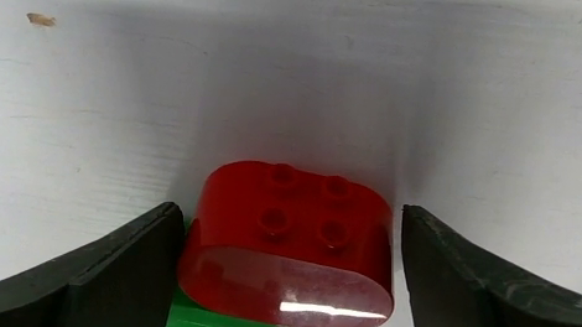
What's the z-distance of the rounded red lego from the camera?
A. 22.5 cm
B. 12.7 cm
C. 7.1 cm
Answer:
B
